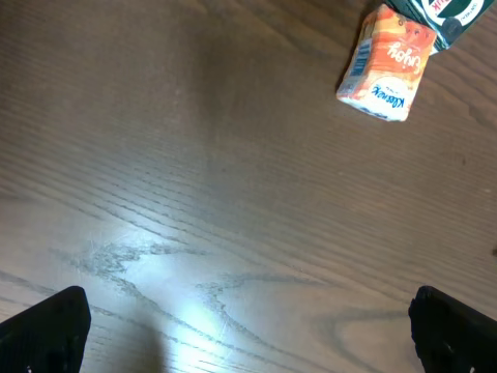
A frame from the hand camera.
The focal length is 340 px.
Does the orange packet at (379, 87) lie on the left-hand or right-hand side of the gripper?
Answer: right
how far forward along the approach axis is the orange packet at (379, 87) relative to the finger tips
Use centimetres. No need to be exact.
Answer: 19
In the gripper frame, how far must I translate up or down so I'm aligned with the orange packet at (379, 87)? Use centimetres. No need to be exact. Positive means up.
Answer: 3
